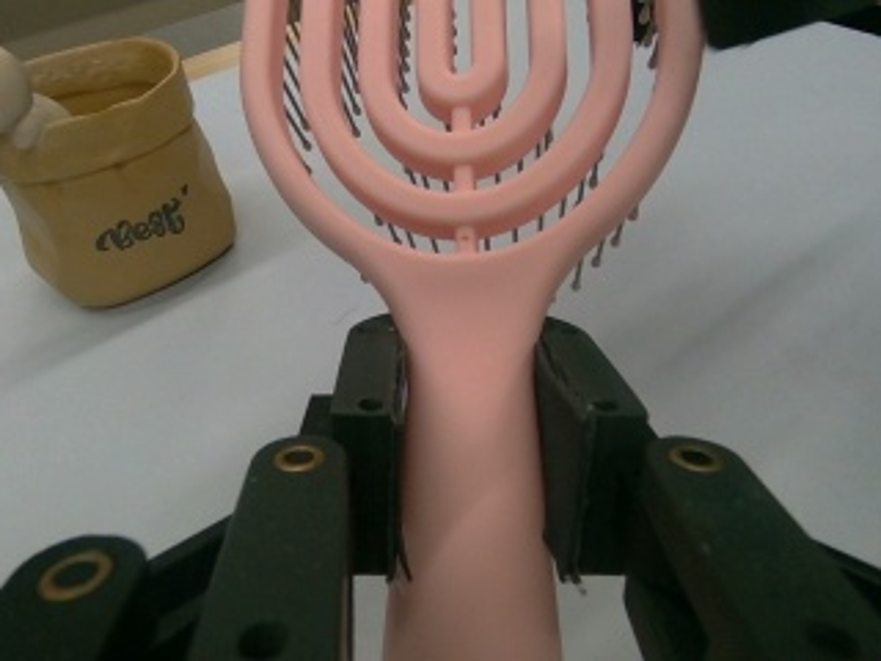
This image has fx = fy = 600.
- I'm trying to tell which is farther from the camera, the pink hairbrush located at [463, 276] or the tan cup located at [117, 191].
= tan cup
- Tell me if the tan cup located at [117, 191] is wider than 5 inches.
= no
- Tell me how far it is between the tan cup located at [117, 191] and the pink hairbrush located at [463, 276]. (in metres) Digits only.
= 0.175
